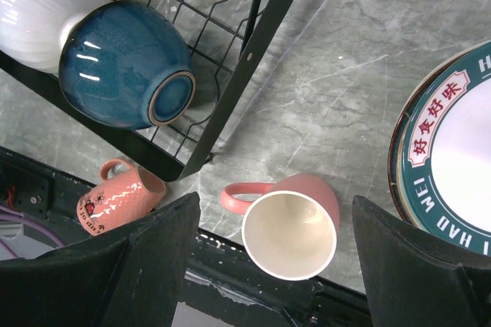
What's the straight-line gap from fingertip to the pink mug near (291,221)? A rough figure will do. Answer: 175 millimetres
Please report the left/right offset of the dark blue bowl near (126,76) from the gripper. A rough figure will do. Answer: left by 127 millimetres
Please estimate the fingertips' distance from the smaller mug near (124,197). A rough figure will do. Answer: 267 millimetres
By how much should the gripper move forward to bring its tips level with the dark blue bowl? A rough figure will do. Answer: 129 millimetres
